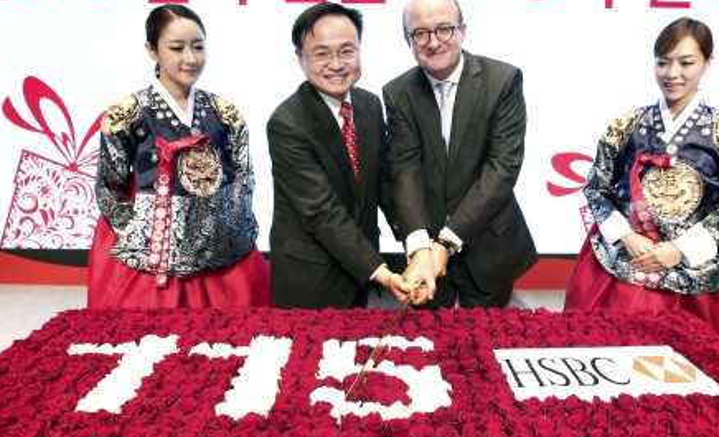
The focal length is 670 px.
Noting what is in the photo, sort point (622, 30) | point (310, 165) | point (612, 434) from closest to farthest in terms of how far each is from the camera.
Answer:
point (612, 434) → point (310, 165) → point (622, 30)

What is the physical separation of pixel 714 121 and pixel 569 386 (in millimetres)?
1053

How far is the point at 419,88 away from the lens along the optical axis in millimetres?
1979

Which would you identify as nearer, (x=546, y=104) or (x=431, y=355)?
(x=431, y=355)

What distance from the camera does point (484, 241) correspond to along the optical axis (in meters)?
2.04

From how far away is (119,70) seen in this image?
3234 mm

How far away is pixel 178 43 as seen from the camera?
6.57 ft

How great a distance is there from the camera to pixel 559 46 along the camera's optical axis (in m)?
3.09

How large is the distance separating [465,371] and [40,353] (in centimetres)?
88

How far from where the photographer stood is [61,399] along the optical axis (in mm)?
1259

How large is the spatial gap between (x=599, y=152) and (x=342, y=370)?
1.16 m

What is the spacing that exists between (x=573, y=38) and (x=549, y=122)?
406mm

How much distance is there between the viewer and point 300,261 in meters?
2.01

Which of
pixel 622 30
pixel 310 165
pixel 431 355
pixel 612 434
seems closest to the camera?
pixel 612 434

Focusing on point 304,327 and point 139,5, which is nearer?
point 304,327

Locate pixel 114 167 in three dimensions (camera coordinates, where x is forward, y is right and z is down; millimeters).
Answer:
(2079, -744, -158)

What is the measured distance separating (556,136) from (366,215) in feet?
5.07

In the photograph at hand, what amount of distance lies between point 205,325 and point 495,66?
1.11m

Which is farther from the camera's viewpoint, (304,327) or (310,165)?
(310,165)

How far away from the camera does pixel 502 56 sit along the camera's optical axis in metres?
3.13

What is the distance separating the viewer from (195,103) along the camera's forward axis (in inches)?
83.4

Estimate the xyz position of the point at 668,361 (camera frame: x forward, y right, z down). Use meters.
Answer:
(1.34, 0.62, 0.29)

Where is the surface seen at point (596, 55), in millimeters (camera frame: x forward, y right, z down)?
(3079, 1114, -768)
